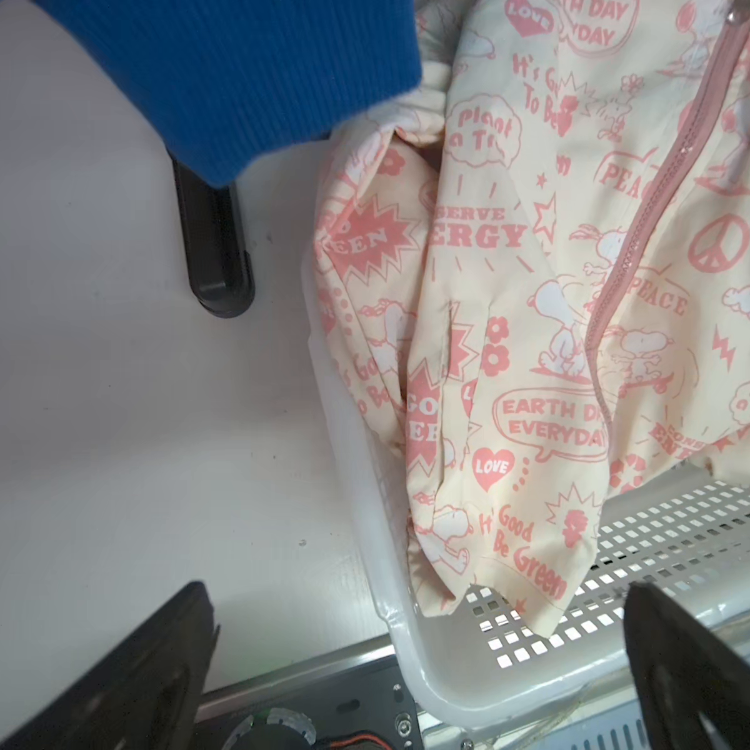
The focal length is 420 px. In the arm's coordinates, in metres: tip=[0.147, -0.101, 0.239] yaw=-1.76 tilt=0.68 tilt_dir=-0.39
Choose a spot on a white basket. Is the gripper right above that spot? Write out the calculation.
White basket: pixel (720, 542)
Where the gripper would land: (375, 523)
Gap right in the image ≈ 0.220 m
Gap up in the image ≈ -0.019 m
Image right, in the arm's axes = (cos(yaw), sin(yaw)) = (cos(-1.76), sin(-1.76)) = (-0.188, -0.982)
Image up, in the arm's axes = (-sin(yaw), cos(yaw)) = (0.982, -0.188)
Move = gap right × image right + gap up × image up = 0.220 × (-0.188, -0.982) + (-0.019) × (0.982, -0.188) = (-0.060, -0.212) m
Target = tip + move = (0.147, -0.101) + (-0.060, -0.212) = (0.087, -0.313) m
Distance to move = √((-0.060)² + (-0.212)²) = 0.220 m
Lined up (within 0.02 m)? 0.220 ≥ 0.02, so no
